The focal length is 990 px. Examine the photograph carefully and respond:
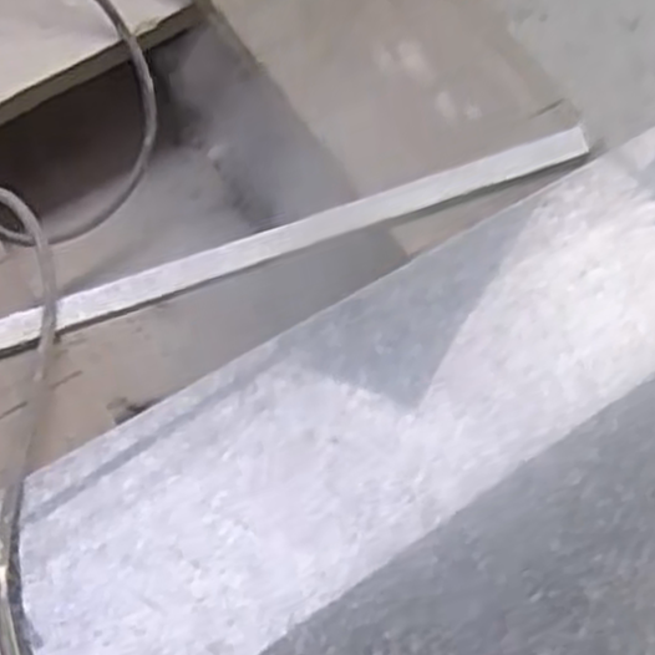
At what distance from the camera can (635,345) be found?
535mm

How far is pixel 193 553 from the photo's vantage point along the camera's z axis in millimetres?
467

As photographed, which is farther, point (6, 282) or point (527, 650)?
point (6, 282)

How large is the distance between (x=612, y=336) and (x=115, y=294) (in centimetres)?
26.5

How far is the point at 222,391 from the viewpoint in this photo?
50.0 centimetres

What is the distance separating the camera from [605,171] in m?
0.580

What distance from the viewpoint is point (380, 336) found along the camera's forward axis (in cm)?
52.1

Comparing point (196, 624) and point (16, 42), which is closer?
point (196, 624)

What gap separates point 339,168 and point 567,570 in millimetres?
258

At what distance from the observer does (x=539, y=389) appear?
51.9 centimetres

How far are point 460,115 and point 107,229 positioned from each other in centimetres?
27.3

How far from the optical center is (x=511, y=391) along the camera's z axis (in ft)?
1.696

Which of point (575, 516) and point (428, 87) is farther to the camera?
point (428, 87)

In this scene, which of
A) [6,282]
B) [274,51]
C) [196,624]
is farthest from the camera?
[274,51]

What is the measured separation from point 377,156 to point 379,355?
0.435 ft

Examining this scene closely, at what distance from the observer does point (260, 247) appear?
0.554 metres

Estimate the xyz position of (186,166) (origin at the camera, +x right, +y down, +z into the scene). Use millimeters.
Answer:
(-105, -119, 734)

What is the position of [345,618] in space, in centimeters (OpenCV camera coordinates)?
(0.8, 13.8, 46.1)

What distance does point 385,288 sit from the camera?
20.91 inches

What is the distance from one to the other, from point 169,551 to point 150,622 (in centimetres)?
3.5

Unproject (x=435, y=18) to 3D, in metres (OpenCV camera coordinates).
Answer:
(0.065, -0.189, 0.627)

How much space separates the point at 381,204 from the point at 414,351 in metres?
0.095

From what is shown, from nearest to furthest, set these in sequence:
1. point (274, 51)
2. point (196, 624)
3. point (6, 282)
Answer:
point (196, 624) < point (6, 282) < point (274, 51)
